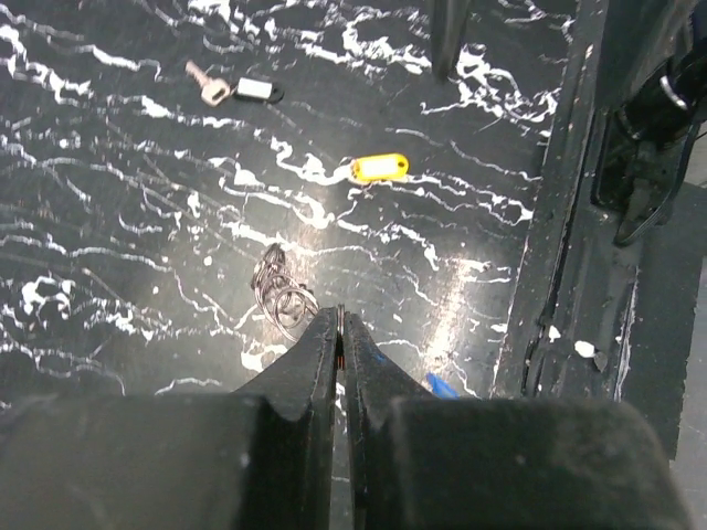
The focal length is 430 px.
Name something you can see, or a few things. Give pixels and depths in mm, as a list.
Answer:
- dark-headed key [256,89]: 396 mm
- silver key [203,80]: 400 mm

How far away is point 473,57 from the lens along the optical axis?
1.367 feet

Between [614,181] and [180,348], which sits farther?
[614,181]

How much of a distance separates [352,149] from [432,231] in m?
0.10

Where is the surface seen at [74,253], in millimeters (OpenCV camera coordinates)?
(-229, -13, 362)

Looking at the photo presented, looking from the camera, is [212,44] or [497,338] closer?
[497,338]

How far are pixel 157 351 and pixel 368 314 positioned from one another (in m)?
0.17

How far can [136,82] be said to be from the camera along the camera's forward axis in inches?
15.68

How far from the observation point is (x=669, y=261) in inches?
14.93

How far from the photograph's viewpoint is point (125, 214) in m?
0.37

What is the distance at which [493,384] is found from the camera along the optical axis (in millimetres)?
352

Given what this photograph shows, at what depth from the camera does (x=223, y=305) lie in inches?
14.05

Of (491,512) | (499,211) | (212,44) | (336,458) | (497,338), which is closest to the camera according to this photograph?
(491,512)

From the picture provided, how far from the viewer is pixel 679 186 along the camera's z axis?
0.39m

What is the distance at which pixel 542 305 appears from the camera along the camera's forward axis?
0.37 m

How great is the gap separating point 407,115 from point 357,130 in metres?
0.05

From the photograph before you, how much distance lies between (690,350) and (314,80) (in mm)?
408

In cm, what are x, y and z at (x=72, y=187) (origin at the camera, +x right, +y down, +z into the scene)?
(-23.9, -7.1, 37.4)
